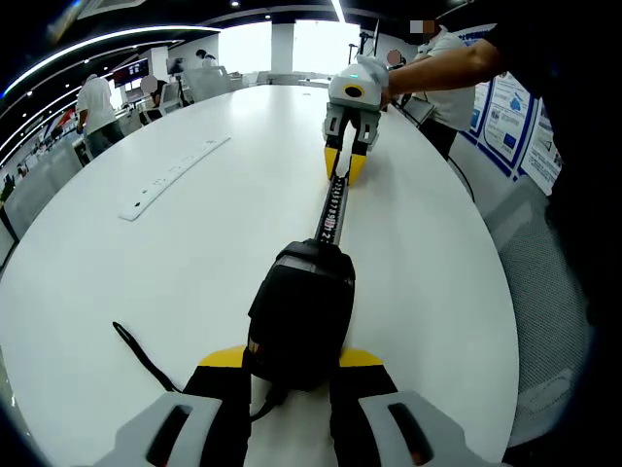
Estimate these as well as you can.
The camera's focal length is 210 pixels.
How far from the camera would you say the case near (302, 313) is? 3.0 in
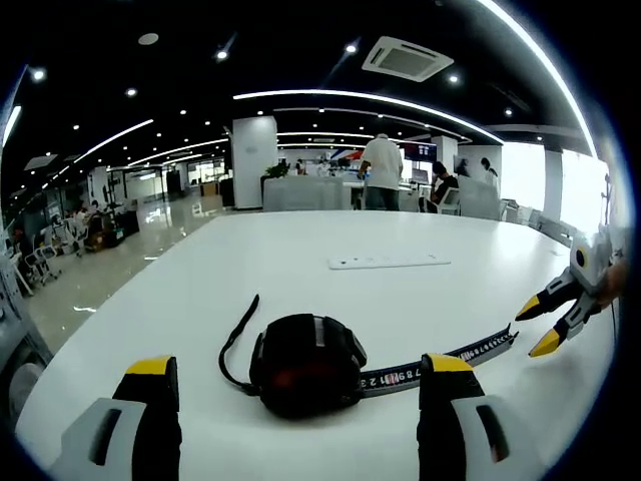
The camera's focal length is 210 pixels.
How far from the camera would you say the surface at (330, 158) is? 209.5 in
